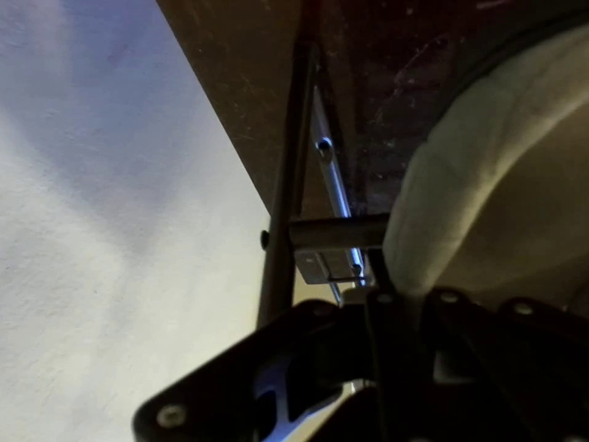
[request] distance from camera to pixel [437, 34]? Measure in cm. Digits only.
[reply] 26.9
[request] Calculate the distance from pixel [139, 396] to pixel [399, 137]. Measure in cm. Digits only.
[reply] 52.0
[request] distance from camera to pixel [426, 223]? Measure in cm. Digits only.
[reply] 12.4
[request] Where along the depth axis is pixel [121, 78], counting from the camera? Measure in cm. Digits only.
[reply] 64.7
